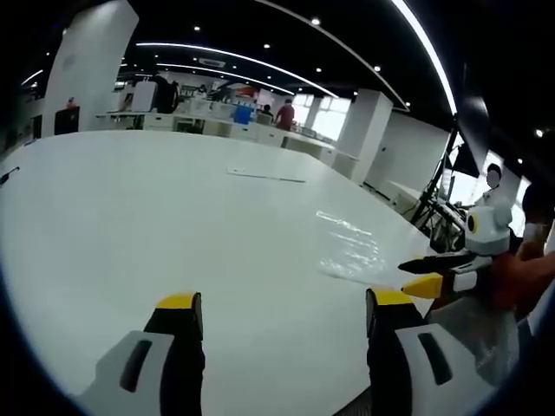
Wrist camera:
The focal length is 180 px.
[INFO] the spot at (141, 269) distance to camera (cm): 17
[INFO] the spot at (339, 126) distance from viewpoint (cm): 495
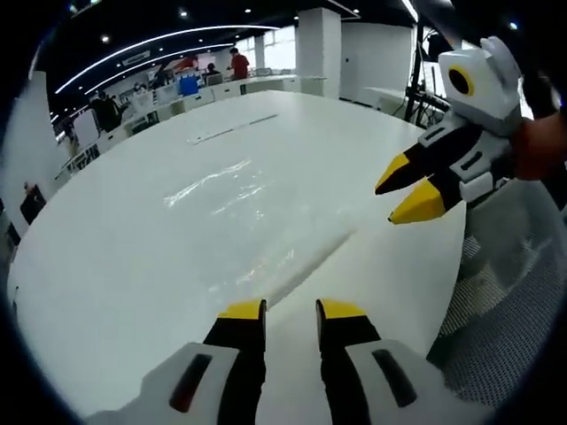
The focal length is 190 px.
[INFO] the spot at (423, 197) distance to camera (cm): 11
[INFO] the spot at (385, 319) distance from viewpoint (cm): 14
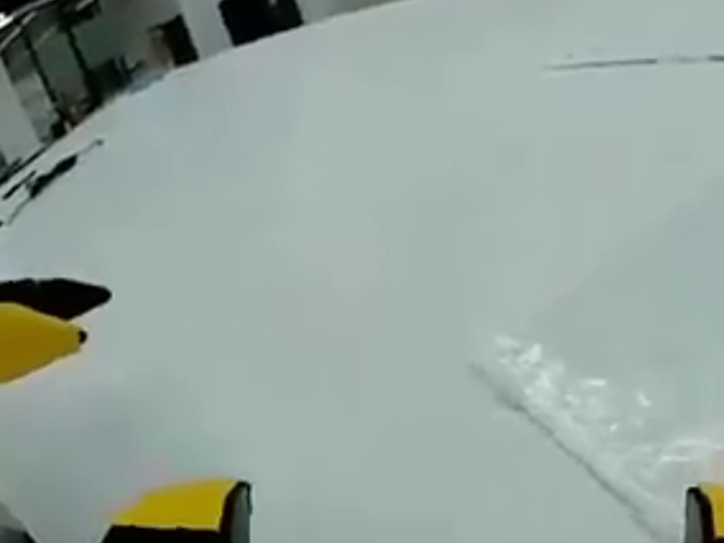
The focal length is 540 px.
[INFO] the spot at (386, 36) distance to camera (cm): 88
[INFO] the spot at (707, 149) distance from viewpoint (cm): 30
